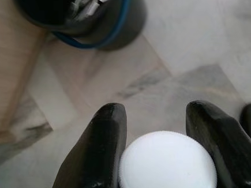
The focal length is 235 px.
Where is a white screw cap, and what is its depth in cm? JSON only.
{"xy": [167, 176], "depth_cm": 6.3}
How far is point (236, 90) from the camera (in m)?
0.622
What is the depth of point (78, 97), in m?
0.763
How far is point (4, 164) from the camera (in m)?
0.852
